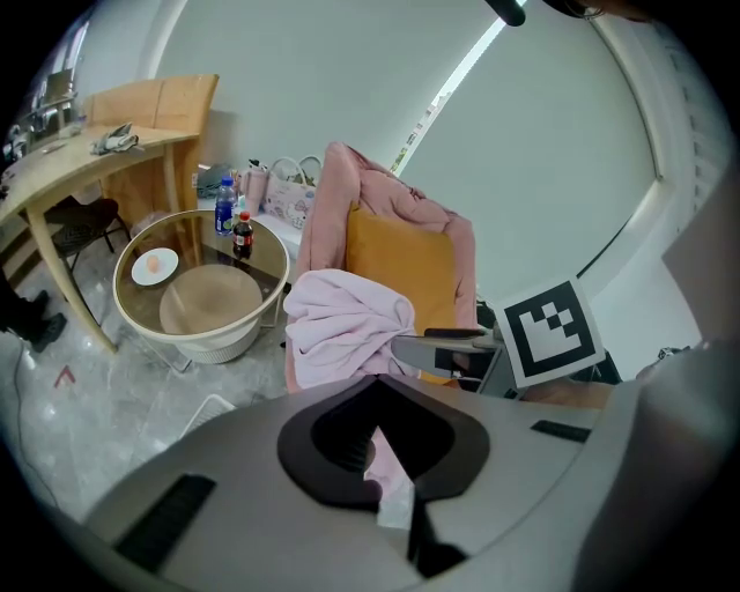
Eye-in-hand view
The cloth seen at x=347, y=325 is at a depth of 220 mm.
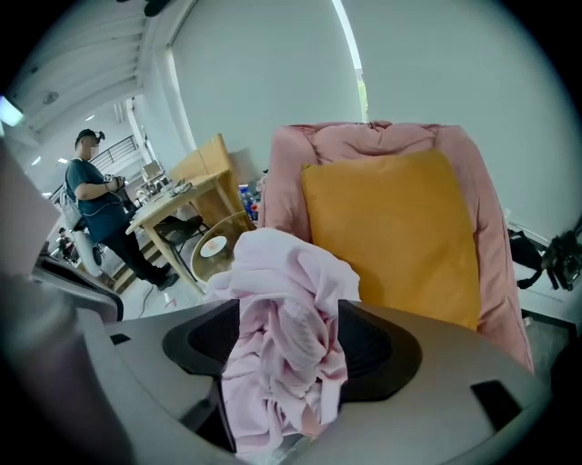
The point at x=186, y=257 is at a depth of 1352 mm.
